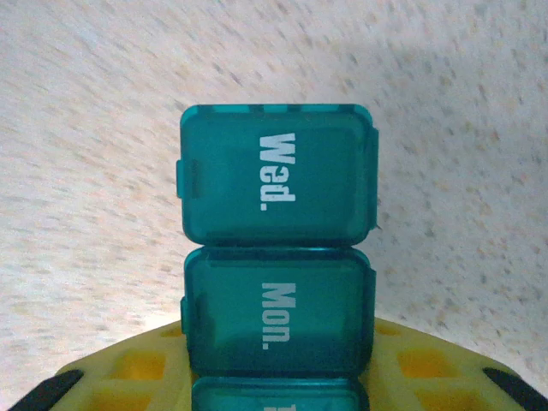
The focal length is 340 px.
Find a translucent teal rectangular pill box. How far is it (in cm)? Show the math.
Pixel: (272, 175)
Edge pixels: (176, 175), (377, 175)
Apparent size = 377 - 176 = 201 px
Actual size ≈ 4.1 cm
Distance = focal length × actual size / apparent size = 340 × 4.1 / 201 = 6.9 cm
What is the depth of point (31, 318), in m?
0.180
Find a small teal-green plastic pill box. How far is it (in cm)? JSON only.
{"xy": [214, 394], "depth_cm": 7.0}
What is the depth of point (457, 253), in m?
0.133
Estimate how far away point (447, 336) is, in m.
0.133
